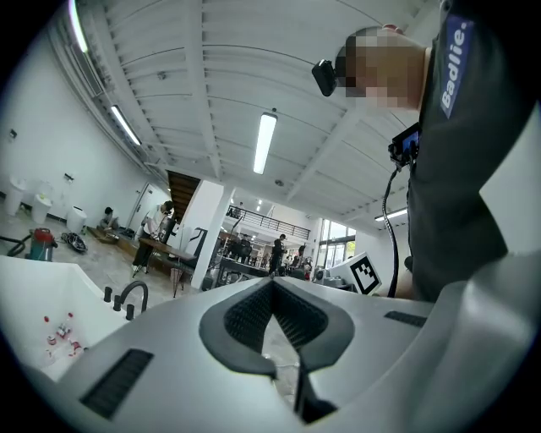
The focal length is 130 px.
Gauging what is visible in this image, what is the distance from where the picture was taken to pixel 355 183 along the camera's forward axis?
236.6cm

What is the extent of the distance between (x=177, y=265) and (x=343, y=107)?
14.227 feet

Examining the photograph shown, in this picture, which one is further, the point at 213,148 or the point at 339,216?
the point at 339,216

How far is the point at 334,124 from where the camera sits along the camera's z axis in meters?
1.44

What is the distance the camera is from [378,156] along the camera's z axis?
1.59 m

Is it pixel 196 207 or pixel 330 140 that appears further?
pixel 196 207

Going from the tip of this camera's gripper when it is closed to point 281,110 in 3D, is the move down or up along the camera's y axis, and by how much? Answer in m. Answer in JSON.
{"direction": "up", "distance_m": 1.507}

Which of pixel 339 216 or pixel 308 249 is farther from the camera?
pixel 308 249

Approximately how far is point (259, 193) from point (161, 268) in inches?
127.76

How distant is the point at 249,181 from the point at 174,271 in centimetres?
295.7

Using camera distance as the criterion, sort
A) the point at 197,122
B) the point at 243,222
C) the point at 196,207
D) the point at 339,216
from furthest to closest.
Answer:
the point at 243,222 → the point at 339,216 → the point at 196,207 → the point at 197,122

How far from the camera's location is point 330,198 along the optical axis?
319.6cm

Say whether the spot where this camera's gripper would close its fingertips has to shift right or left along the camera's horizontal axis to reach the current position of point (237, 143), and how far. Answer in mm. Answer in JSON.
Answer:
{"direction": "left", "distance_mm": 655}

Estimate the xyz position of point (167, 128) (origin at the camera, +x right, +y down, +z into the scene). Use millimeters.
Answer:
(-2286, -1939, 2016)

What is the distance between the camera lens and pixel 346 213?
3.70 m

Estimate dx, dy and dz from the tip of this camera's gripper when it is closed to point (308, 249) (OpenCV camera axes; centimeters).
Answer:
(155.9, 140.9, 511.7)

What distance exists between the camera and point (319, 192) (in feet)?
10.11

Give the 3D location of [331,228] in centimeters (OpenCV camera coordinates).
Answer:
(289.4, 62.7, 576.0)

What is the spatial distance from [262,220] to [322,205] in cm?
248.6

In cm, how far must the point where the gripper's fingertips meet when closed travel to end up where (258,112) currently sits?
213.7

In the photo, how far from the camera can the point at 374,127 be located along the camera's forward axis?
1229 mm

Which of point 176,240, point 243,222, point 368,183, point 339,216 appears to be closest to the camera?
point 368,183

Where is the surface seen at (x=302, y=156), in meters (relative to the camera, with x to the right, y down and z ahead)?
(0.566, -1.084, 2.188)

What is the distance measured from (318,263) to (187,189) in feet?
20.55

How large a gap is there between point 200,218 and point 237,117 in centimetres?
290.6

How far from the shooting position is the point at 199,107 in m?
1.39

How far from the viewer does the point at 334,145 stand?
5.140 ft
